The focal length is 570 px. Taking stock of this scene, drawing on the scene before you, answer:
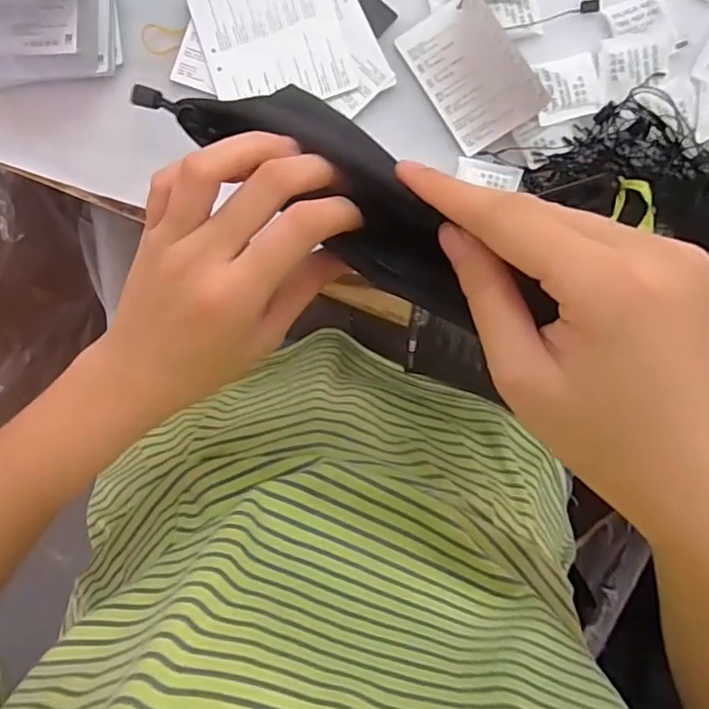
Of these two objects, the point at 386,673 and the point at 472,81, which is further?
the point at 472,81

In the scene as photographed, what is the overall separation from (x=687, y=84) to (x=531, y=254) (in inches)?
10.63

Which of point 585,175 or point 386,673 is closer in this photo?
point 386,673

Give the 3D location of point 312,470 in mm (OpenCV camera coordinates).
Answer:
(-26, 60, 309)

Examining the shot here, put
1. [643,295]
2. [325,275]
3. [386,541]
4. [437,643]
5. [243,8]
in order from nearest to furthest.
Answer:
[643,295] < [325,275] < [437,643] < [386,541] < [243,8]

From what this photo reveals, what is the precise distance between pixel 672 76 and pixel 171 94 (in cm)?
31.3

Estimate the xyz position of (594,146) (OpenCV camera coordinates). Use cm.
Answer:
(14.4, -13.1, 37.6)

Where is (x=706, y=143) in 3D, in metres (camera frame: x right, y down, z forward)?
(0.201, -0.127, 0.369)

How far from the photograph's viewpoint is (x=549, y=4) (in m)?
0.37

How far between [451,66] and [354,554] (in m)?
0.30

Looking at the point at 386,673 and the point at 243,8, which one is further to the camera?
the point at 243,8

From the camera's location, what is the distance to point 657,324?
18.0 cm

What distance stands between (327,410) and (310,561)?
91 mm

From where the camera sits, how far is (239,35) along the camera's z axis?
353 mm

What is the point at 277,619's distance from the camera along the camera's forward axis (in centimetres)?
25.2

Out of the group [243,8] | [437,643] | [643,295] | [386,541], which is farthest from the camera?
[243,8]

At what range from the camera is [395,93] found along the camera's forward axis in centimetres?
36.9

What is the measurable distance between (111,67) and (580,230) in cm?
32.3

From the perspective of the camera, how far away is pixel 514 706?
0.832 ft

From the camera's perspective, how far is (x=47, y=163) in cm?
37.8

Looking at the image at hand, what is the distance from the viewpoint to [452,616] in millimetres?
297

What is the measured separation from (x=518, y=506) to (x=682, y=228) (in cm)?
19.6

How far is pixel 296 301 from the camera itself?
9.79 inches
